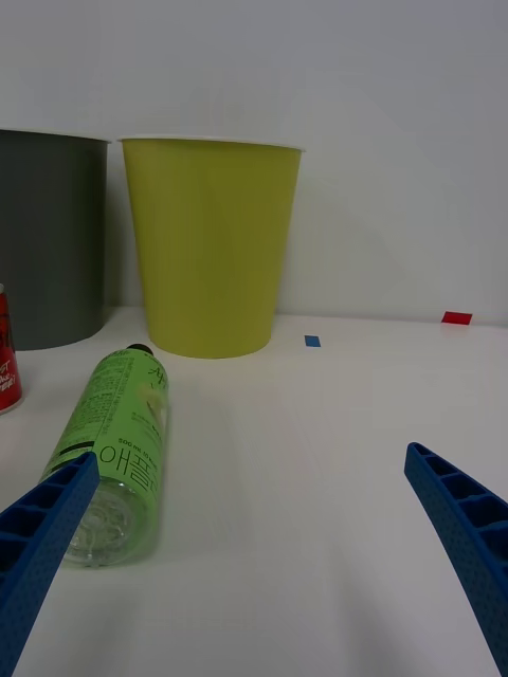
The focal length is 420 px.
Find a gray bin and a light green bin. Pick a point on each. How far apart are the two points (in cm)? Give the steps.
Gray bin: at (47, 254), depth ≈ 44.2 cm
Light green bin: at (210, 250), depth ≈ 42.4 cm
Difference across the image ≈ 17.7 cm
Depth difference = 44.2 − 42.4 = 1.8 cm
Distance = √(difference across the image² + depth difference²) = √(17.7² + 1.8²) = 17.8 cm
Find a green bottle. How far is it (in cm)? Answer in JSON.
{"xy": [115, 451], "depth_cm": 21.9}
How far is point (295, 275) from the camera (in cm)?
62.9
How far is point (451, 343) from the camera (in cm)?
57.3
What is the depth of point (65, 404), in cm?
37.4
